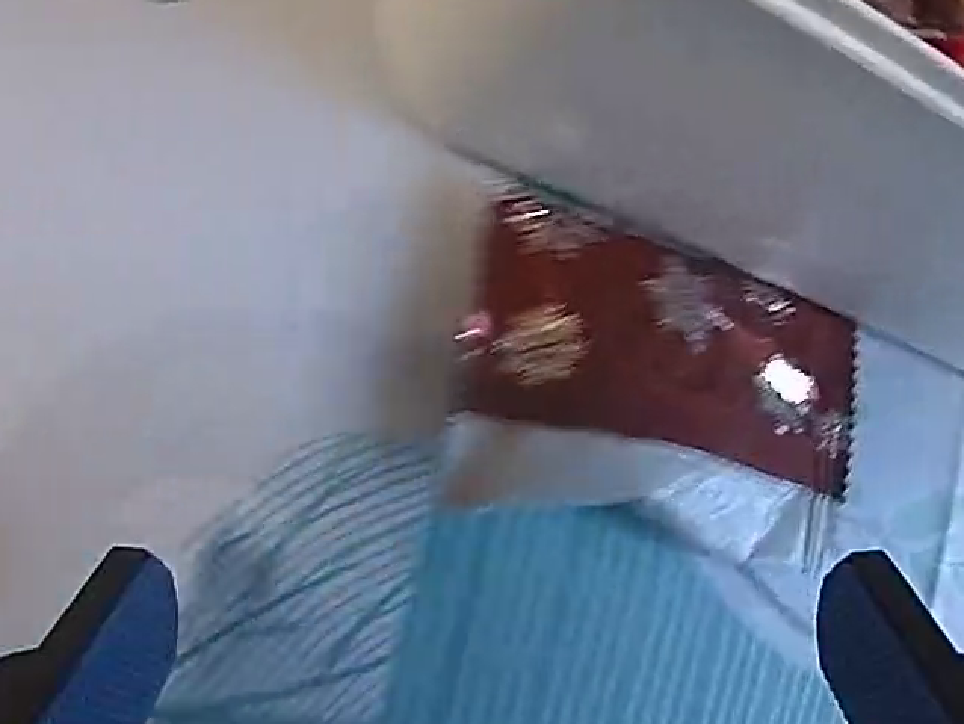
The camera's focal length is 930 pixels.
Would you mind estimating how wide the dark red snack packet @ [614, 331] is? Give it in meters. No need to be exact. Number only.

0.03

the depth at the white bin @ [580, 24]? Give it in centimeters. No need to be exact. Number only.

10

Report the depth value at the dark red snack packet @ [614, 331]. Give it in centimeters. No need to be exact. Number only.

15

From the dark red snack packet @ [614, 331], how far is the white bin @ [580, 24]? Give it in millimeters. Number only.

63

